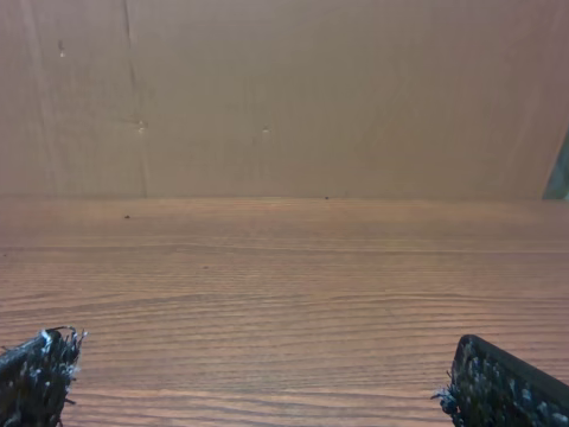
<question>Guess how far point column 96, row 333 is from the lens.</question>
<answer>35cm</answer>
<question>Please report the distance between the lens and point column 241, row 262.</question>
<answer>46cm</answer>
<question>For this photo, is point column 539, row 357 or point column 78, row 180 closer to the camera?</question>
<answer>Point column 539, row 357</answer>
